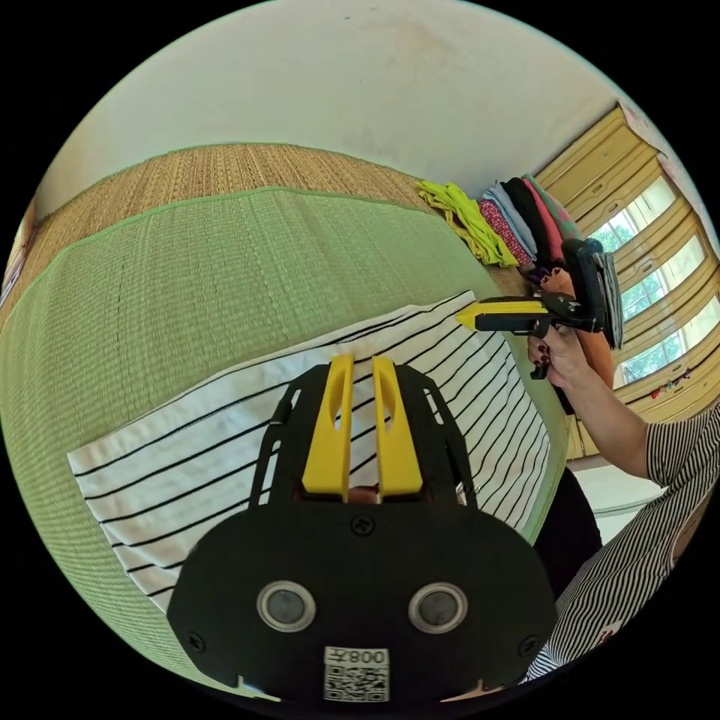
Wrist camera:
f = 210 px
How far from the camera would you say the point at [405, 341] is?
0.303 meters

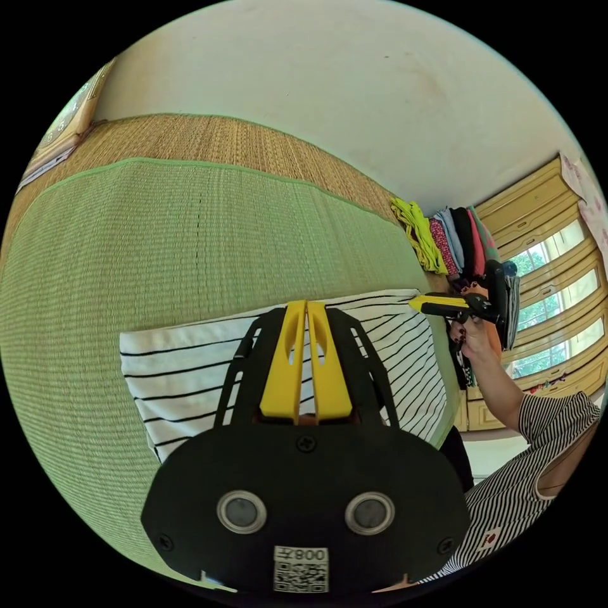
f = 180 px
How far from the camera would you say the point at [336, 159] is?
0.644 meters

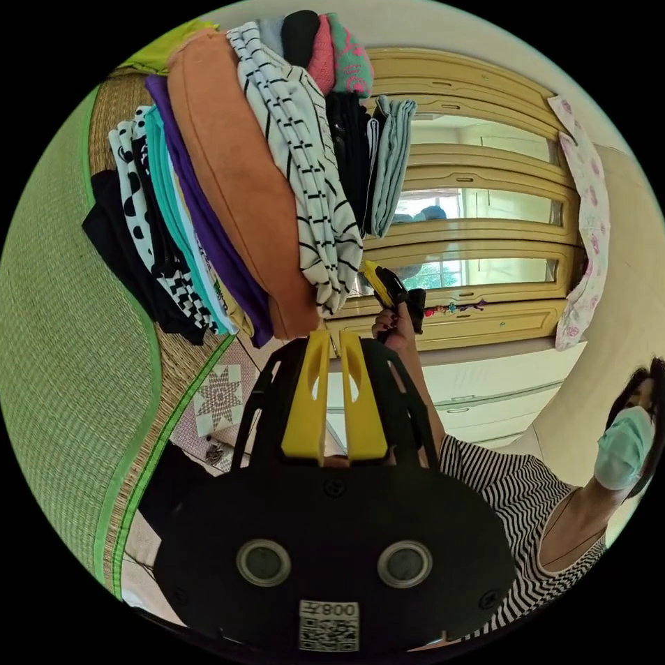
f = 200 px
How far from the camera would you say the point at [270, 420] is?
0.070 meters

